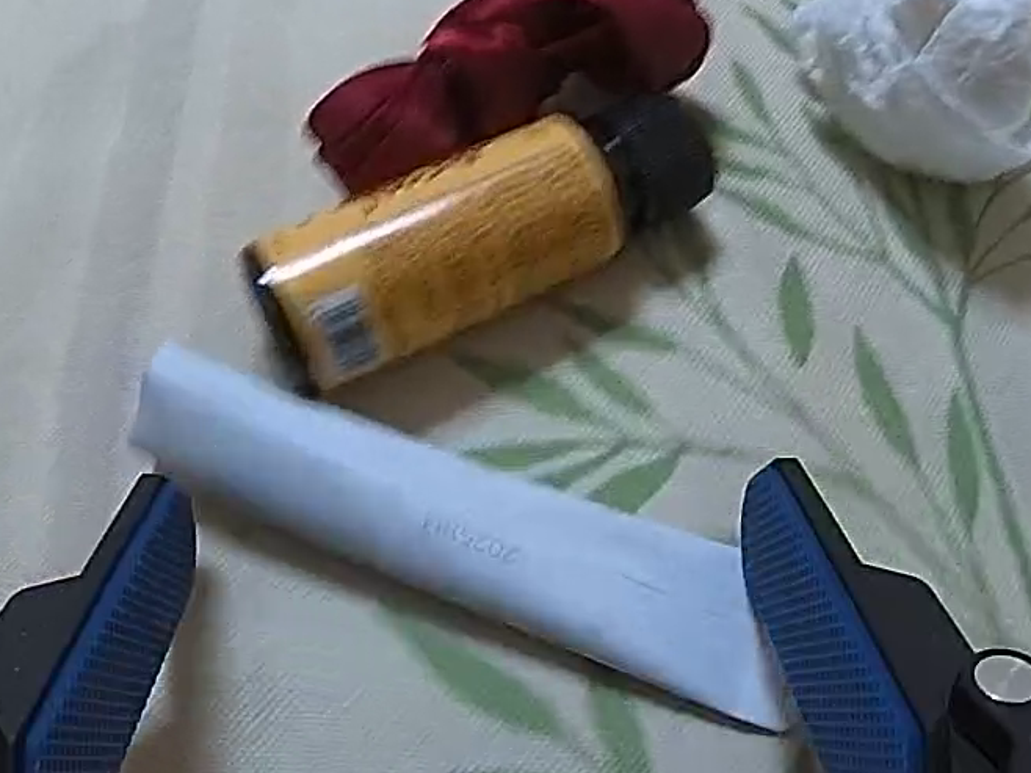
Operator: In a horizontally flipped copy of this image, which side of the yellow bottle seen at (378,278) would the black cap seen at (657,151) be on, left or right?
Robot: left
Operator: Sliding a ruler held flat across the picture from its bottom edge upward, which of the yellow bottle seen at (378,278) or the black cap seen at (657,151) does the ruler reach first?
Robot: the yellow bottle
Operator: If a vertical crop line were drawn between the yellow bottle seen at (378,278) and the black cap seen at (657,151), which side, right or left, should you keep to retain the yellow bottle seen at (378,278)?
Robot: left
